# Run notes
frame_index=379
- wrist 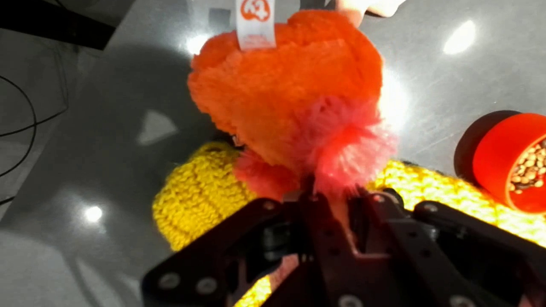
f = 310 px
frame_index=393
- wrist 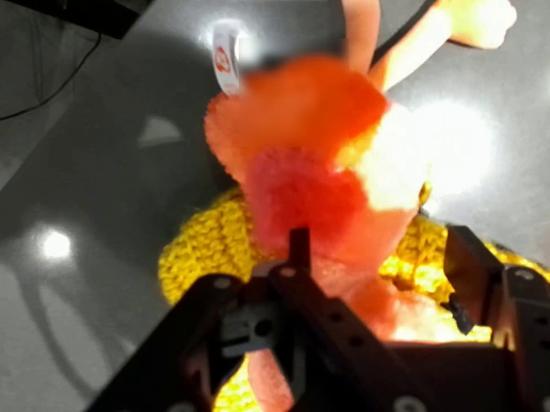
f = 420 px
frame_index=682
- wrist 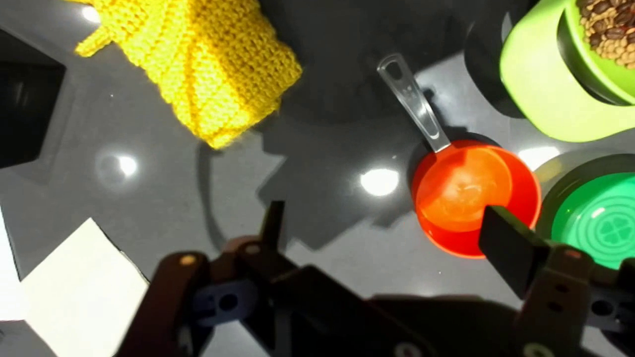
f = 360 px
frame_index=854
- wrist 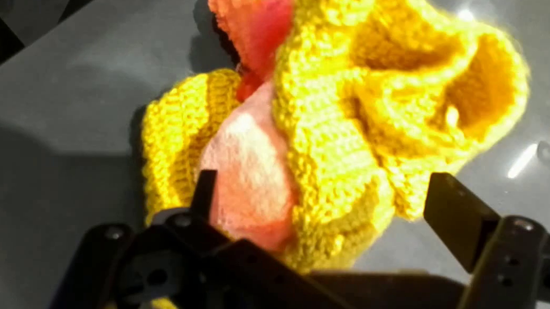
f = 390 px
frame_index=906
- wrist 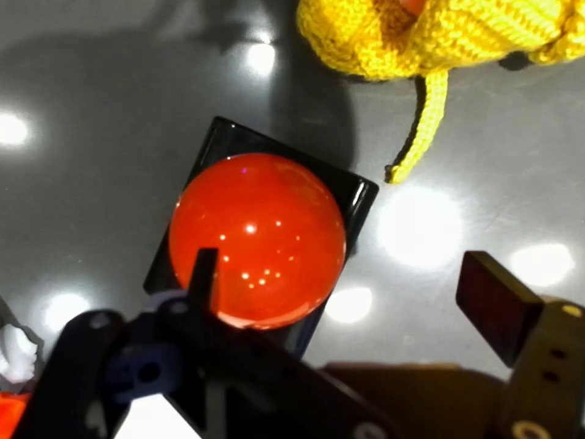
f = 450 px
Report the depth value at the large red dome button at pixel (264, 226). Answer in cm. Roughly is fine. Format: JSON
{"value_cm": 20}
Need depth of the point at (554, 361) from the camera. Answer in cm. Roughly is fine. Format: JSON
{"value_cm": 9}
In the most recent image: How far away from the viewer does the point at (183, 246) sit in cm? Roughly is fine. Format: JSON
{"value_cm": 21}
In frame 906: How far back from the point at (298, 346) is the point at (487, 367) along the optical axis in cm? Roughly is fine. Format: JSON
{"value_cm": 8}
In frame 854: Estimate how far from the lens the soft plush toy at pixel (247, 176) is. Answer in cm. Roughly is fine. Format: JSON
{"value_cm": 17}
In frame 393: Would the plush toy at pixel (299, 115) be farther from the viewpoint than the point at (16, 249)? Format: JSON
{"value": false}
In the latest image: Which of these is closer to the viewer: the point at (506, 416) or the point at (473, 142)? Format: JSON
{"value": "point at (506, 416)"}
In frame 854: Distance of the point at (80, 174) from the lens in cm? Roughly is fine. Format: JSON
{"value_cm": 23}
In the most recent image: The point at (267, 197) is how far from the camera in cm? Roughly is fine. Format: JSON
{"value_cm": 21}
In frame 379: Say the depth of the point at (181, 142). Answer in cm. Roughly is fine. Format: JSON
{"value_cm": 24}
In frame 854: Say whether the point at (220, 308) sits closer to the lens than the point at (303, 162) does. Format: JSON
{"value": true}
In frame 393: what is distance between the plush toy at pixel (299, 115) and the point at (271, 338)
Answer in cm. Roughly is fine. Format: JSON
{"value_cm": 9}
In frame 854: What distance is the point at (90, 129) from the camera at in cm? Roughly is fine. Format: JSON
{"value_cm": 24}
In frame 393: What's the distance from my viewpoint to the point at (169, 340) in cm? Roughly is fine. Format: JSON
{"value_cm": 9}
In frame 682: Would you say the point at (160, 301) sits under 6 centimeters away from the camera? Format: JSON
{"value": false}
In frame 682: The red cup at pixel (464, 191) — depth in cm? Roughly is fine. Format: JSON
{"value_cm": 31}
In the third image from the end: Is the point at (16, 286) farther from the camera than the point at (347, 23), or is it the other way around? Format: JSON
{"value": "point at (16, 286)"}
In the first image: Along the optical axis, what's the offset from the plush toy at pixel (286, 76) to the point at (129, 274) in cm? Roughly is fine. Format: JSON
{"value_cm": 14}
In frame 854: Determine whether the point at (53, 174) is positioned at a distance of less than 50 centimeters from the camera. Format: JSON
{"value": true}
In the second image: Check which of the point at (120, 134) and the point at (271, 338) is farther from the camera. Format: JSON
{"value": "point at (120, 134)"}
